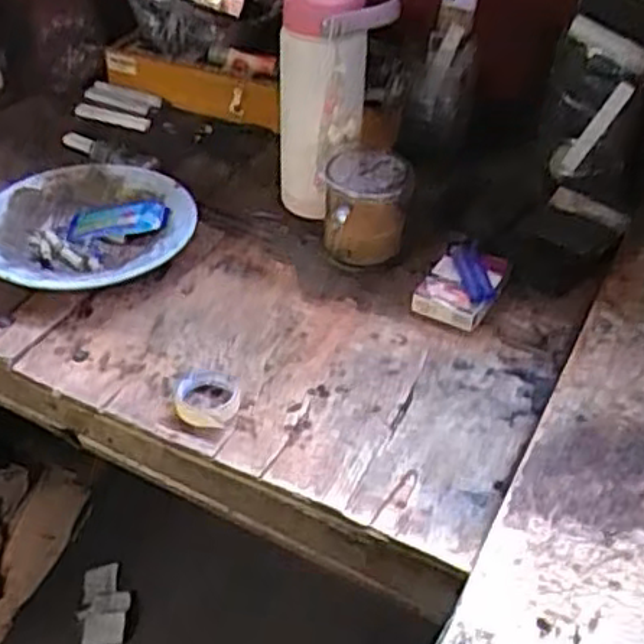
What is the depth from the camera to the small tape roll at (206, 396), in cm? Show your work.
Opposite edges: (172, 399), (240, 399)
Real span across the line of sight ≈ 5.1 cm
Apparent span = 240 − 172 = 68 px
Focal length ≈ 890 px
Depth = focal length × real span / apparent span = 890 × 5.1 / 68 = 66.8 cm
